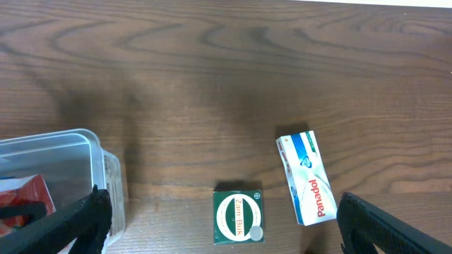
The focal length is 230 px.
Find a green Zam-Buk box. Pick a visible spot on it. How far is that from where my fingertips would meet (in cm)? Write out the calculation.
Where the fingertips would meet: at (223, 210), depth ≈ 9.5 cm
Green Zam-Buk box: at (237, 204), depth ≈ 29.0 cm
Forward = object depth - fingertip depth = 29.0 - 9.5 = 19.5 cm
Right of the fingertips ≈ 1.8 cm
Down from the fingertips ≈ 6.4 cm
Straight-line distance = √(forward² + right² + down²) = √(19.5² + 1.8² + 6.4²) = 20.6 cm
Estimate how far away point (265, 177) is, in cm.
32.9
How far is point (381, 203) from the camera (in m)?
0.334
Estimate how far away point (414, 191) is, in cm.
34.4
